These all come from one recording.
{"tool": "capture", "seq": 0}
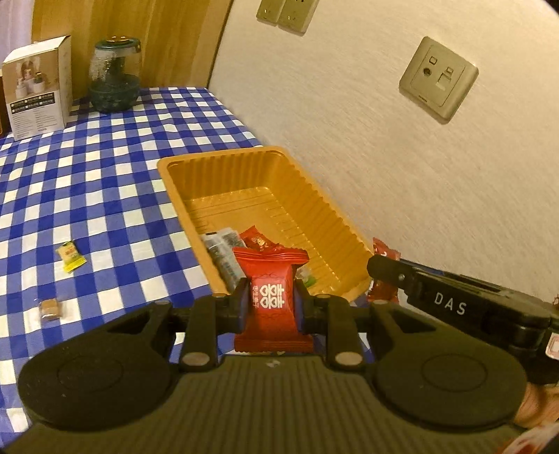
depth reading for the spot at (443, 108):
25 cm
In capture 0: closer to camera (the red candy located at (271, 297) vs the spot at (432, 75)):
the red candy located at (271, 297)
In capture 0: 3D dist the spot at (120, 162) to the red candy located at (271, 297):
38 cm
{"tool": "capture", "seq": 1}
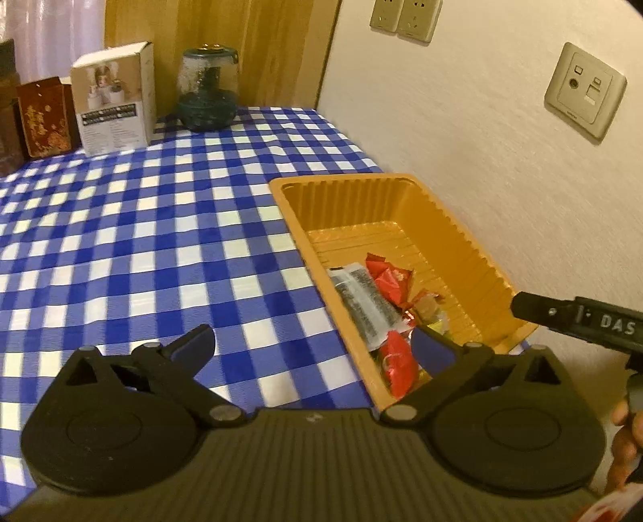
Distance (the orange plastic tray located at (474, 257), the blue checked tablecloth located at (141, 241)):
39 cm
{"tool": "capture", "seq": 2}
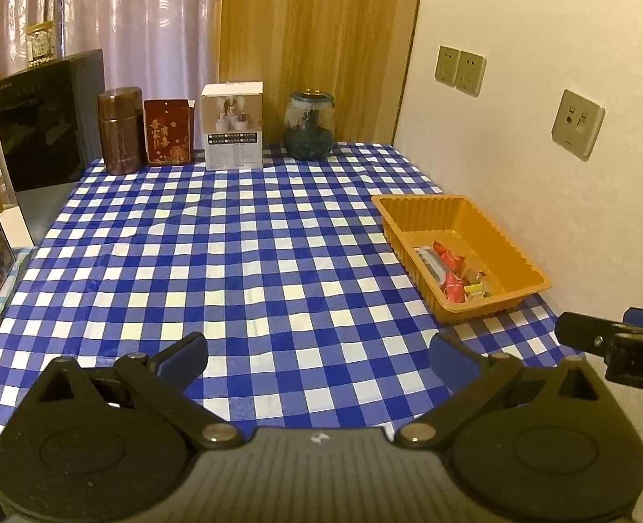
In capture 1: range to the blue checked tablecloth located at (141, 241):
32 cm
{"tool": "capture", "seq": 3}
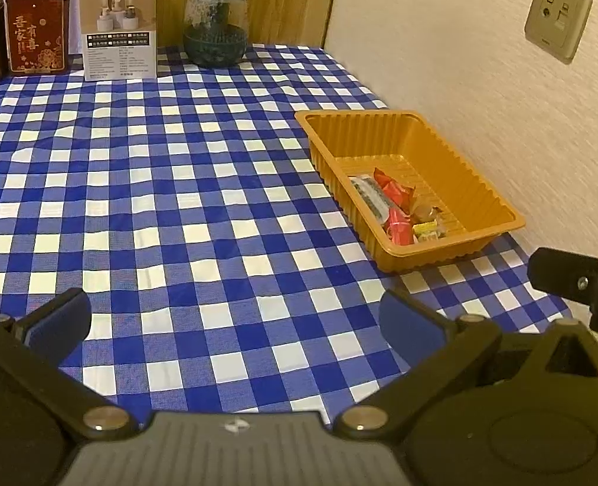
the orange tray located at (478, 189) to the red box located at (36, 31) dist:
75 cm
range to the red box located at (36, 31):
60 cm
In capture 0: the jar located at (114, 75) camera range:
40 cm
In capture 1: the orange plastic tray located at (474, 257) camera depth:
31 cm
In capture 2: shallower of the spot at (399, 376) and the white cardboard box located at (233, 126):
the spot at (399, 376)
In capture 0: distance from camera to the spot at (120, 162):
38 cm
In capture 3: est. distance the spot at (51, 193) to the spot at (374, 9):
67 cm
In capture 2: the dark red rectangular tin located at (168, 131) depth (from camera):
68 cm
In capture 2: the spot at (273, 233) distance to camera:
57 cm
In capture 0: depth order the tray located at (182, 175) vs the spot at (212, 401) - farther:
the tray located at (182, 175)
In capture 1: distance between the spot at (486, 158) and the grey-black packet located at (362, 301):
26 cm
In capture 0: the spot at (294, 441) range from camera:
4 cm
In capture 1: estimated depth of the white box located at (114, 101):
37 cm
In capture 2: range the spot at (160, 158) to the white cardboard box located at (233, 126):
20 cm
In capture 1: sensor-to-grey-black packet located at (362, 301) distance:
25 cm
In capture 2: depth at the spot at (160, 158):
71 cm
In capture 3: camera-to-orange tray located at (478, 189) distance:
54 cm
